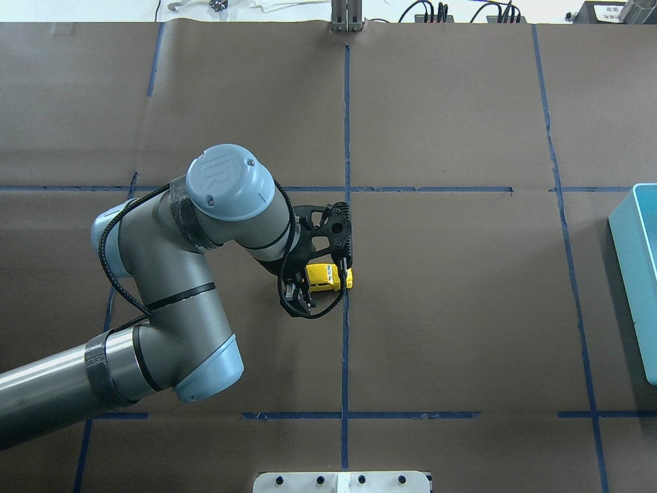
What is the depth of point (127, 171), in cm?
90.4
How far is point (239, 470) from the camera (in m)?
0.729
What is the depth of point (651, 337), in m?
0.769
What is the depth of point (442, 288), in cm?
83.1
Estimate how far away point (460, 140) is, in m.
0.938
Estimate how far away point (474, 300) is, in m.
0.824
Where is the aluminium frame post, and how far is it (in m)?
(346, 16), 0.990 m
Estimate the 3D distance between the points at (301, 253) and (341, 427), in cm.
32.3
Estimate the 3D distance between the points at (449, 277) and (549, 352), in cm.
20.3
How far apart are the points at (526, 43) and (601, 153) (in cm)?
29.3
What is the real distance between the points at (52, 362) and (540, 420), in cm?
67.5
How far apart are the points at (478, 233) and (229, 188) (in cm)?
52.9
